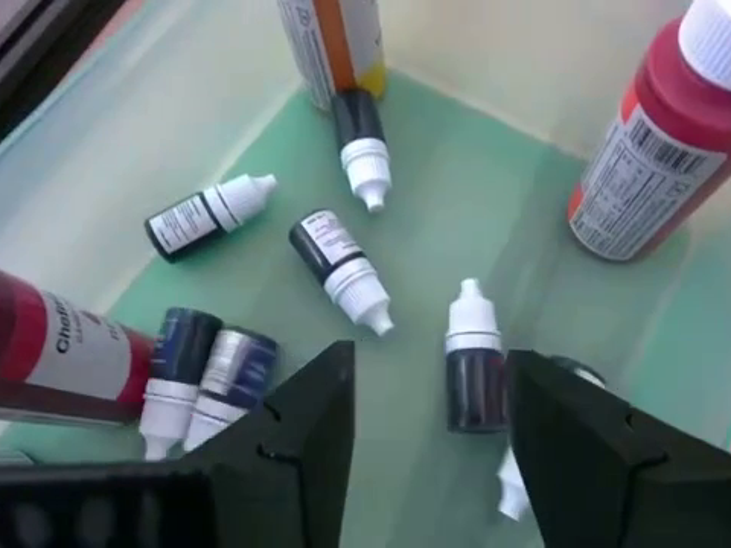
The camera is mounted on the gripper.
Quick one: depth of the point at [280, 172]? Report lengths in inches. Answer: Approx. 8.1 in.
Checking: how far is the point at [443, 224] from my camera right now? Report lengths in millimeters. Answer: Approx. 187 mm.
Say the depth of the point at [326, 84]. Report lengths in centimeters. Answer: Approx. 18.9 cm.
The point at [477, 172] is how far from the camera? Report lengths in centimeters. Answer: Approx. 19.3 cm.
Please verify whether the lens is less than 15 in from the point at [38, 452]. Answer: Yes.
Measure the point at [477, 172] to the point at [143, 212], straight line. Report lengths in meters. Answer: Approx. 0.137 m.
